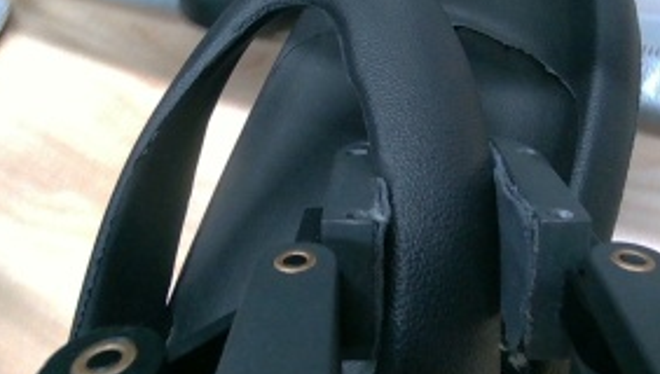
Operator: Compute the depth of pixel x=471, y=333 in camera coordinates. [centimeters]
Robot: It's 7.9 centimeters away.
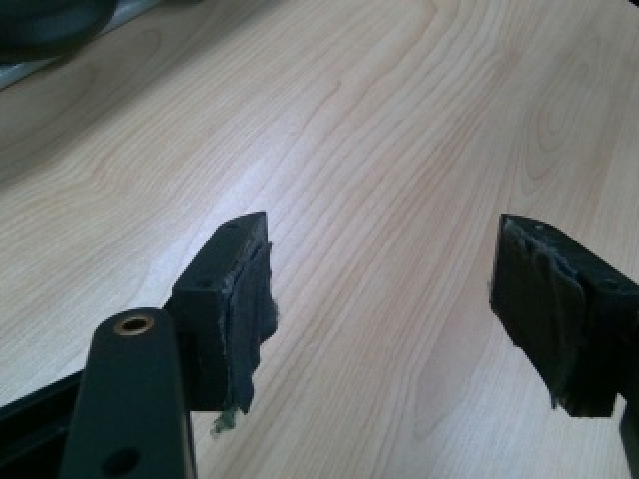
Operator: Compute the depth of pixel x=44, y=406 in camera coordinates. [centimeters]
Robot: It's 6.6 centimeters away.
